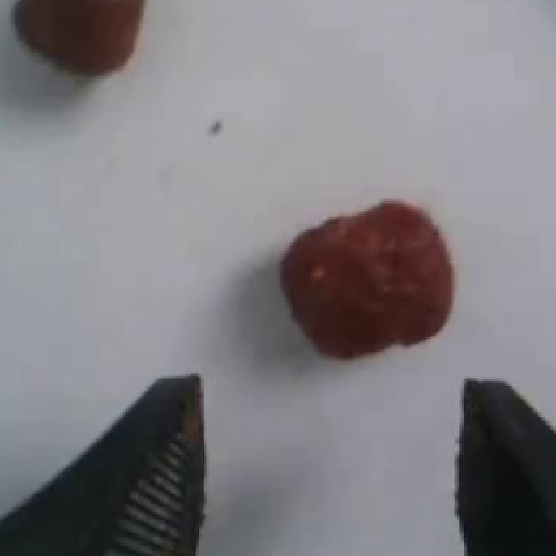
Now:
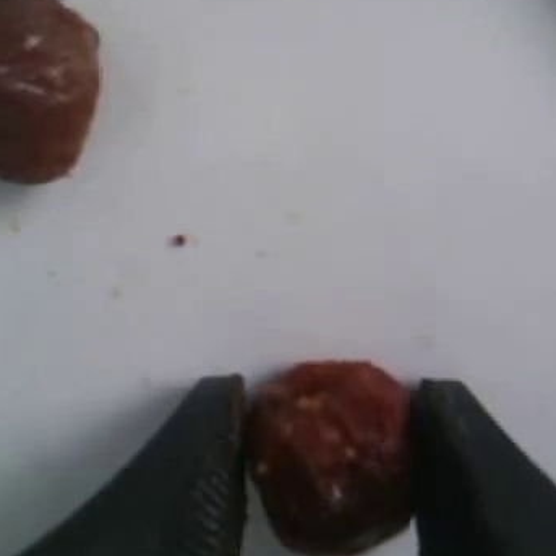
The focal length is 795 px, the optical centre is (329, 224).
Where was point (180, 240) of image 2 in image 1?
[217, 126]
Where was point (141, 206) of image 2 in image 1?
[177, 103]
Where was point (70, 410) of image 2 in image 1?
[130, 286]
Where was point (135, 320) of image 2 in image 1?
[178, 201]
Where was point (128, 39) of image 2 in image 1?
out of view
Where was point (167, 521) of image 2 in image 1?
on the gripper
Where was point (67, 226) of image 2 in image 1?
[118, 125]
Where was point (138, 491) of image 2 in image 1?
on the gripper
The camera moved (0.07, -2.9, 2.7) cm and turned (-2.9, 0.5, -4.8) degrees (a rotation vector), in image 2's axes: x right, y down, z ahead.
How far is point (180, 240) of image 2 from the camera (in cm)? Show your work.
In image 1: (217, 126)
Lens distortion: small
Without the rotation = (217, 126) rotated by (2.9, -0.5, 4.8) degrees = (219, 75)
Parallax in y = 75 - 240 = -165 px
Pixels from centre = 75 - 224 = -149 px
Depth = (focal length * move down - pixels from centre * move ahead) / parallax = (795 * (-2.9) - (-149) * 2.7) / (-165) = (-2305.5 - (-402.3)) / (-165) = -1903.2 / (-165) = 11.5 cm
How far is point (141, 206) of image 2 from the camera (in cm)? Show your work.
In image 1: (177, 103)
Lens distortion: small
Without the rotation = (177, 103) rotated by (2.9, -0.5, 4.8) degrees = (181, 49)
Parallax in y = 49 - 206 = -157 px
Pixels from centre = 49 - 224 = -175 px
Depth = (focal length * move down - pixels from centre * move ahead) / parallax = (795 * (-2.9) - (-175) * 2.7) / (-157) = (-2305.5 - (-472.5)) / (-157) = -1833 / (-157) = 11.7 cm
